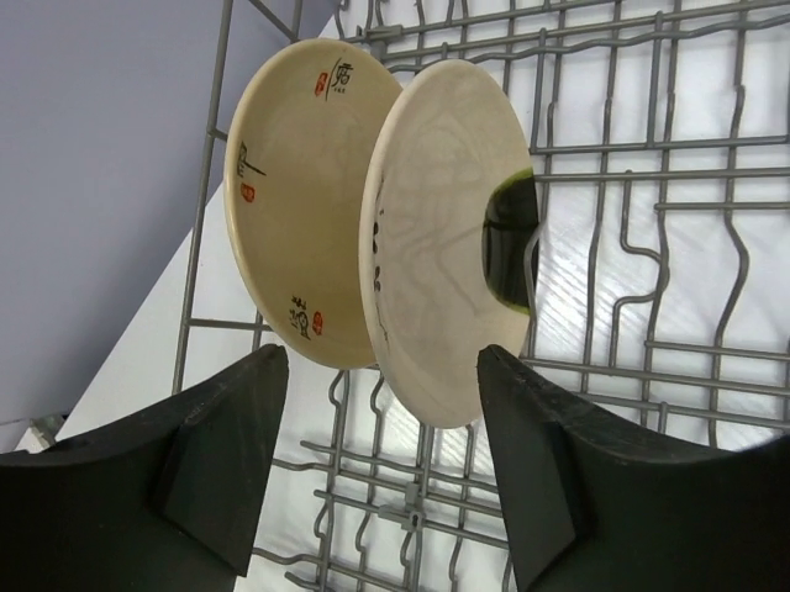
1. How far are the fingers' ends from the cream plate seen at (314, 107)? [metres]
Approximately 0.132 m.
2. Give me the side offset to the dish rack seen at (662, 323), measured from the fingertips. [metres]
It comes to 0.136 m to the right.
